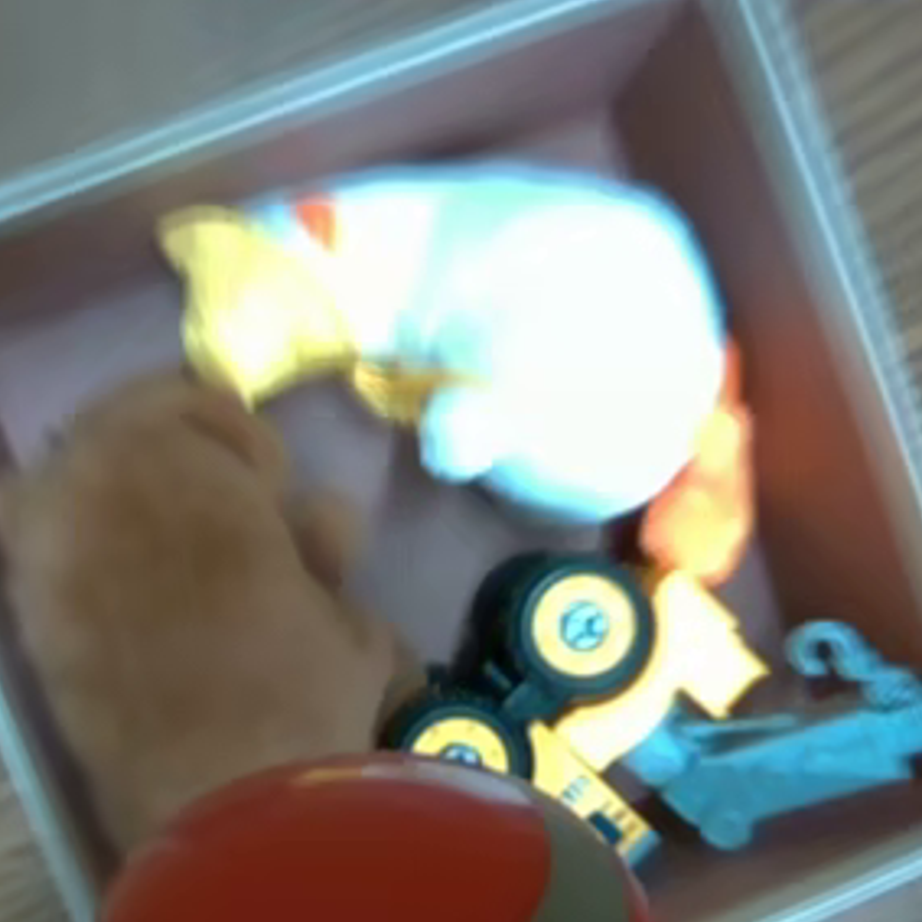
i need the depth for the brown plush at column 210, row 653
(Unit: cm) approx. 22 centimetres
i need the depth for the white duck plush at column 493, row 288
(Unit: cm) approx. 23 centimetres
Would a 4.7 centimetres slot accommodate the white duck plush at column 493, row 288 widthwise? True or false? false
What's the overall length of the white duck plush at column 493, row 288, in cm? approx. 12 centimetres
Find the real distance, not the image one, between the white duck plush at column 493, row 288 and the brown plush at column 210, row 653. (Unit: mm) approx. 100 millimetres
